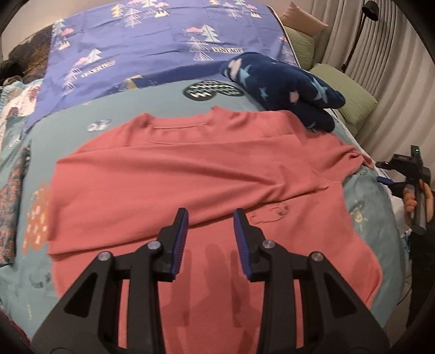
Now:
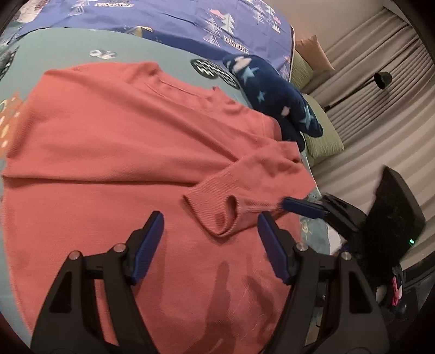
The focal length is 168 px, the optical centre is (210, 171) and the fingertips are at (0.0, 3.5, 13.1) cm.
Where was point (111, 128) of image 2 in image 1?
[120, 195]
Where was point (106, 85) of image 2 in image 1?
[106, 157]
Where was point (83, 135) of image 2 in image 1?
[101, 208]
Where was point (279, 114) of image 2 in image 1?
[289, 103]
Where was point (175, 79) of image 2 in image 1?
[170, 119]
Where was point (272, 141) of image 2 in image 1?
[292, 136]
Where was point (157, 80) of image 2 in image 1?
[152, 130]
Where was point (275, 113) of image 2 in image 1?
[285, 104]
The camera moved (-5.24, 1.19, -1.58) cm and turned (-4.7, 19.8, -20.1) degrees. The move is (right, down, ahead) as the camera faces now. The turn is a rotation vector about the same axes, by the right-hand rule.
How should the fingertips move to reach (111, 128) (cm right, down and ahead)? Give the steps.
Match in image 1: (120, 195)
Lens distortion: significant, but it mostly cancels in the depth
With the camera's turn undone = (120, 195) rotated by (4.7, -19.8, 20.1) degrees = (23, 132)
Parallax in x = 23 - 111 = -88 px
Pixels from centre = 23 - 210 = -187 px
Depth = (focal length · move right - pixels from centre · move ahead) / parallax = (168 · (-5.24) - (-187) · (-1.58)) / (-88) = (-880.32 - 295.46) / (-88) = -1175.78 / (-88) = 13.4 cm
Right of the camera ≈ -9.3 cm
Down from the camera ≈ -4.1 cm
Offset = (right, down, depth) - fingertips = (-9.3, -4.1, 13.4) - (0.0, 3.5, 13.1) = (-9.3, -7.6, 0.3) cm
Between the fingers? no
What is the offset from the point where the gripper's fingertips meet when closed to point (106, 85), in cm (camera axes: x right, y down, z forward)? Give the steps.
Match in image 1: (106, 157)
Lens distortion: too large to triangulate
Depth ≈ 14.9 cm
Right of the camera ≈ -12.1 cm
Down from the camera ≈ -10.0 cm
Offset = (right, down, depth) - fingertips = (-12.1, -10.0, 14.9) - (0.0, 3.5, 13.1) = (-12.1, -13.5, 1.8) cm
Between the fingers? no
